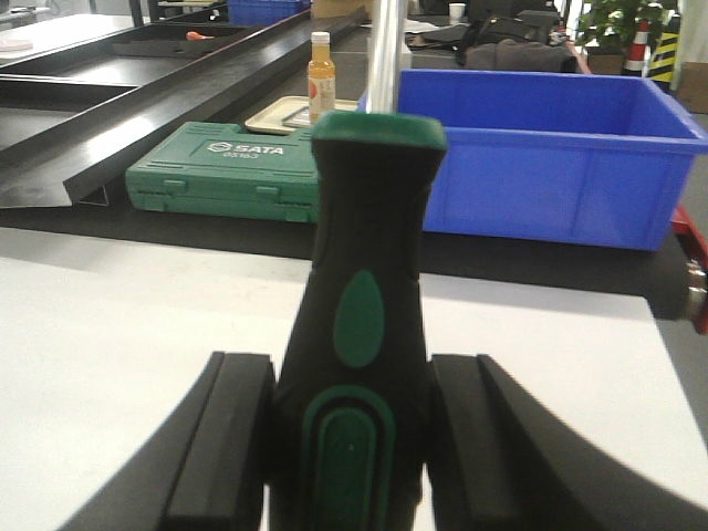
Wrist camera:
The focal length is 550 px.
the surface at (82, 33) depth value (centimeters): 282.2
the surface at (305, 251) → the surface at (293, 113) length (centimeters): 60.0
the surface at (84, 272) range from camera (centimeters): 84.0
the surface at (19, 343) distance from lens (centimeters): 69.9
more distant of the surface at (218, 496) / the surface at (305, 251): surface at (305, 251)
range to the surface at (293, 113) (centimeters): 135.6
